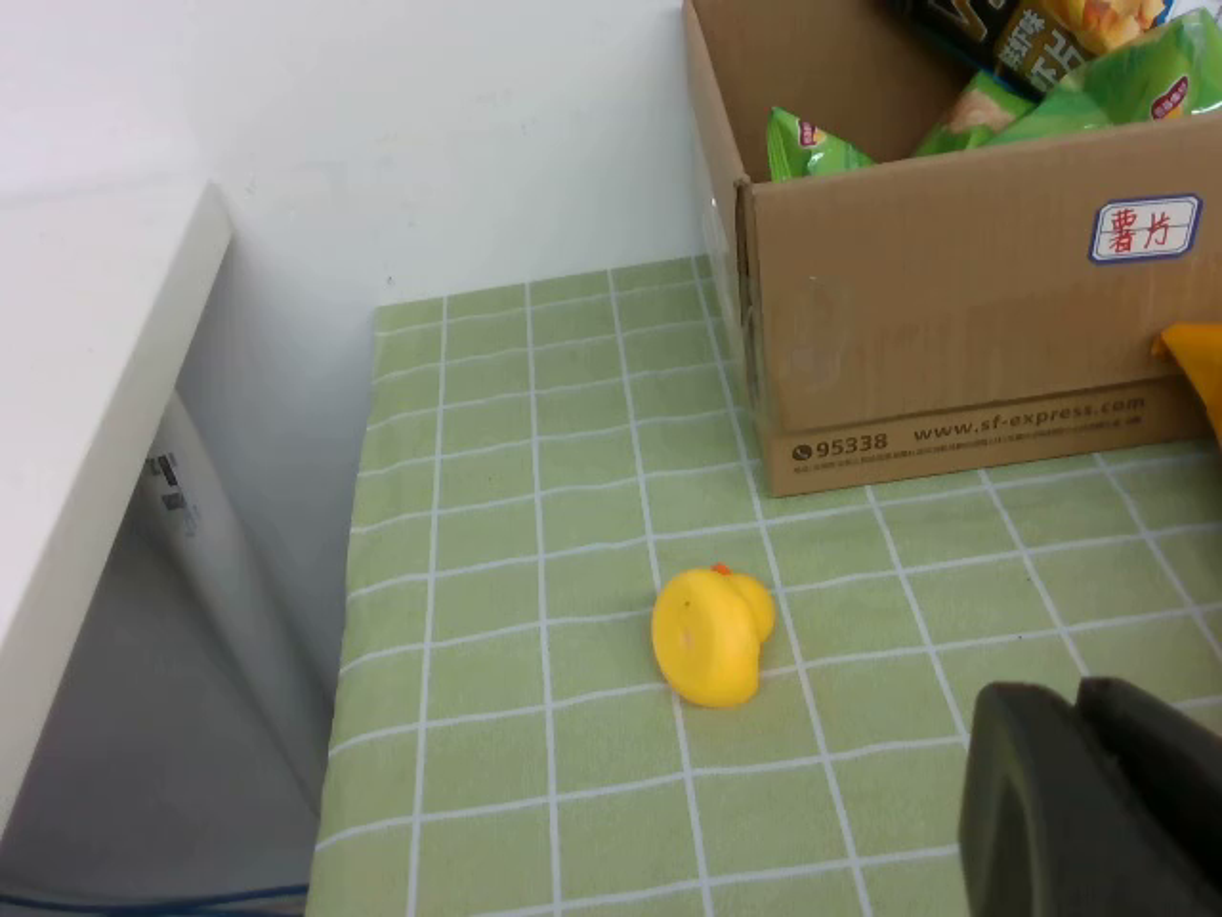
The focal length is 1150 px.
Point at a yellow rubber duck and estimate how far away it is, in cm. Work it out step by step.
Position in the image: (715, 616)
Edges: (691, 700), (727, 569)
Apparent size = sqrt((727 - 691)^2 + (700 - 569)^2) = 136 px
True size: about 5.0 cm
Depth = focal length * true size / apparent size = 1150 * 5.0 / 136 = 42.3 cm
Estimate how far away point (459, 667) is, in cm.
45.2
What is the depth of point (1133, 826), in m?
0.083
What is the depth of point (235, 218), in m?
0.622
